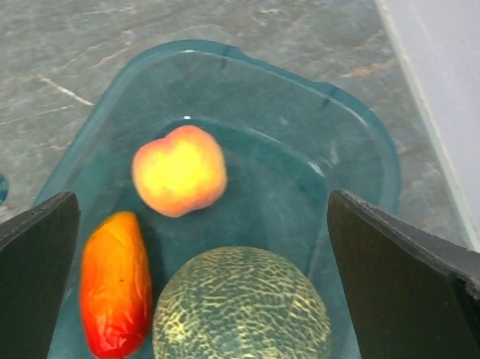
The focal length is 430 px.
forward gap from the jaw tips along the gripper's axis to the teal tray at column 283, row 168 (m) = 0.176
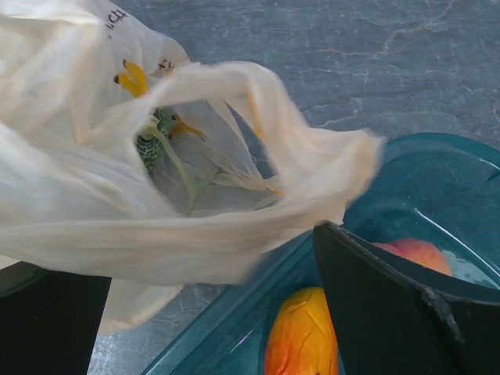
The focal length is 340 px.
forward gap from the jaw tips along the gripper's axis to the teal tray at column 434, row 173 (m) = 0.103
